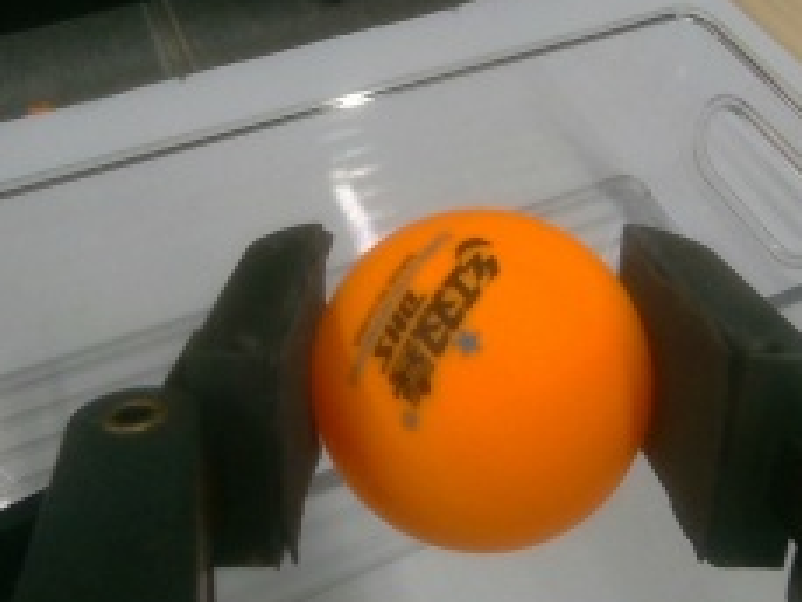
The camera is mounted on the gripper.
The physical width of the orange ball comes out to four centimetres.
